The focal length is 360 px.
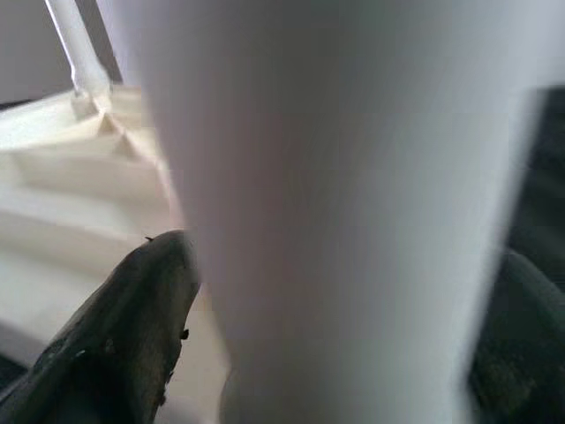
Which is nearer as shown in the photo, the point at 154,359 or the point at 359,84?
the point at 359,84

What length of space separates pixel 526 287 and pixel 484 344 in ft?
0.044

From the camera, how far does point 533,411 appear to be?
0.058 m

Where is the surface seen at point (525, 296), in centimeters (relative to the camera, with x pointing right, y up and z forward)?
(4.3, -1.6, 6.3)

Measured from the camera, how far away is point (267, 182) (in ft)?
0.180

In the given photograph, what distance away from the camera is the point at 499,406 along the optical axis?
64 mm

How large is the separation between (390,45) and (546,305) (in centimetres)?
5.1

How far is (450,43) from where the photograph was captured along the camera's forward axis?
0.148 feet

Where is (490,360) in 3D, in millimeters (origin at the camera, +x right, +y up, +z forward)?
(39, -29, 66)

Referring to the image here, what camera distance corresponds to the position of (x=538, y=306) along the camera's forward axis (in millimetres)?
60

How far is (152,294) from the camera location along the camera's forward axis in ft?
0.226

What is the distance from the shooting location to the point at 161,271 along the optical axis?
0.073m

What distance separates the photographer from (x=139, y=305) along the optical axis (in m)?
0.066

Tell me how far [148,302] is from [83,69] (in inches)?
19.10

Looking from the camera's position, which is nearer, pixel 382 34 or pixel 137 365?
pixel 382 34

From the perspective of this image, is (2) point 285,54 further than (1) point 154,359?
No

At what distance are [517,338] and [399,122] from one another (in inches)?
1.77

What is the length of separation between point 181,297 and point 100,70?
0.477m

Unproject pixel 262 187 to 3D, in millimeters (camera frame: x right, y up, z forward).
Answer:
(-3, 3, 56)

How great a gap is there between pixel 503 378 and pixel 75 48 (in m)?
0.531

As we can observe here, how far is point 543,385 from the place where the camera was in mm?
58
